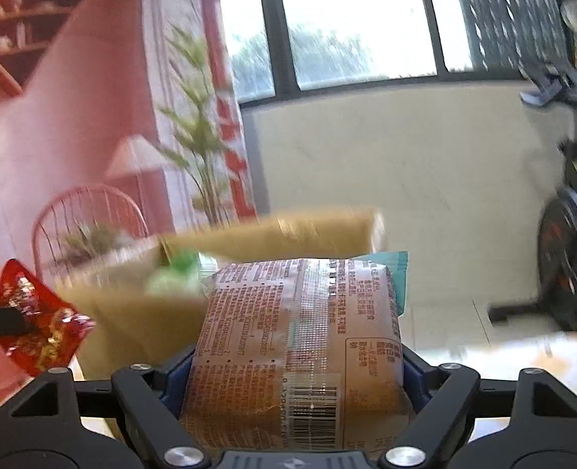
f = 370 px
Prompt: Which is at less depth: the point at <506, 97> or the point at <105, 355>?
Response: point at <105, 355>

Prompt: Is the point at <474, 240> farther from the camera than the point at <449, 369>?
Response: Yes.

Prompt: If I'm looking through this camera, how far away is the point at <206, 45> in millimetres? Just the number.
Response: 1350

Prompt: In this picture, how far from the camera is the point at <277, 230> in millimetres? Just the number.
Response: 436

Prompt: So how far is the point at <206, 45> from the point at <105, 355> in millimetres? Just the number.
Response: 1372

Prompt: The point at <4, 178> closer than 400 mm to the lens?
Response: No.

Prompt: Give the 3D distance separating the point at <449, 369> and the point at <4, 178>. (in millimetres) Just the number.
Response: 1161

